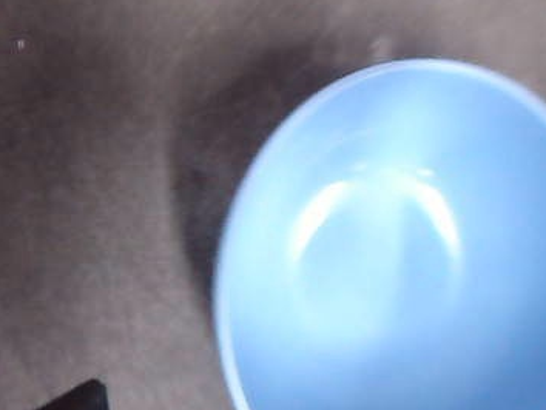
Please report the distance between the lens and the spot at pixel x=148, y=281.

Roughly 226 millimetres.

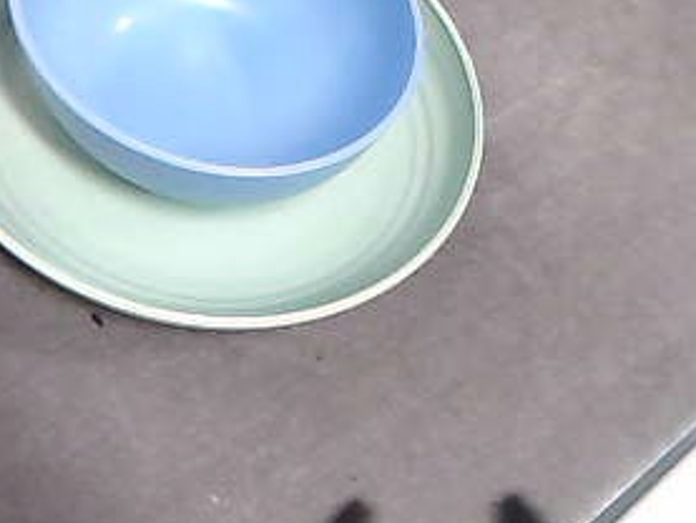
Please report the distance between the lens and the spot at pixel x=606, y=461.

Roughly 401 millimetres.

